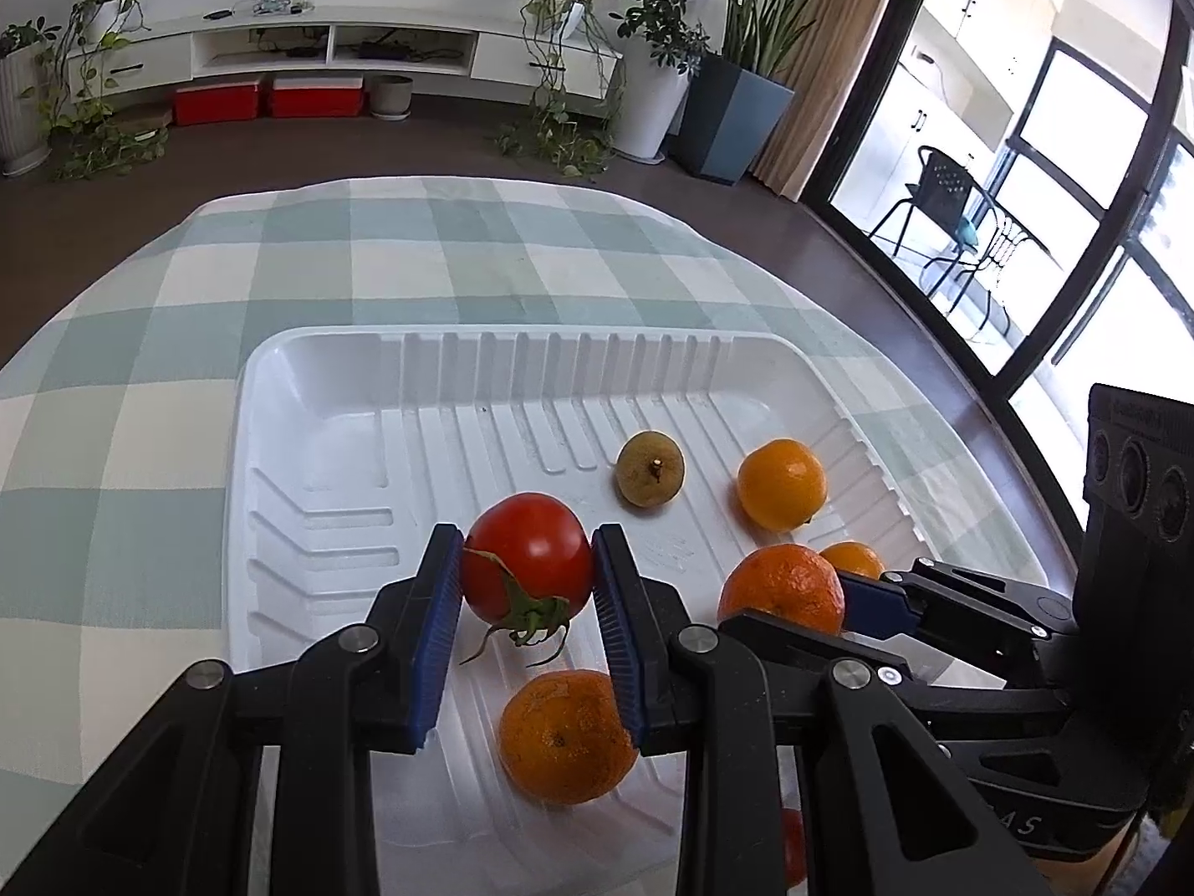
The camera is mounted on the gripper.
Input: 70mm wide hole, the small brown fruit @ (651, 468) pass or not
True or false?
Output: true
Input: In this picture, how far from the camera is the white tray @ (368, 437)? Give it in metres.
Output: Estimated at 0.195m.
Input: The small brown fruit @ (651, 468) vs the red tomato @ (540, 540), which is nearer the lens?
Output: It looks like the red tomato is nearer.
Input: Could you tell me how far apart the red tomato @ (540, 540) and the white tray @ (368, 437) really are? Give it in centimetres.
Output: About 11.1cm, straight-line.
